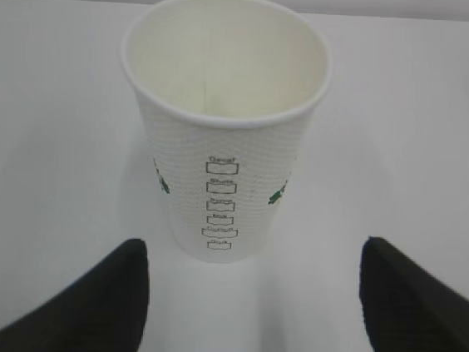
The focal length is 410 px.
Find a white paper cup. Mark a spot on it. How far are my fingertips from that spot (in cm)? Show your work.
Where the fingertips would meet: pixel (254, 269), depth ≈ 12.0 cm
White paper cup: pixel (227, 71), depth ≈ 21.5 cm
Ahead = object depth − fingertip depth = 21.5 − 12.0 = 9.5 cm
Right of the fingertips ≈ -1.3 cm
Down from the fingertips ≈ -7.9 cm
Straight-line distance = √(ahead² + right² + down²) = √(9.5² + (-1.3)² + (-7.9)²) = 12.4 cm
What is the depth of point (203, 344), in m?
0.198
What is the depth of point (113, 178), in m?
0.266
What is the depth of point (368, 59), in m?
0.387
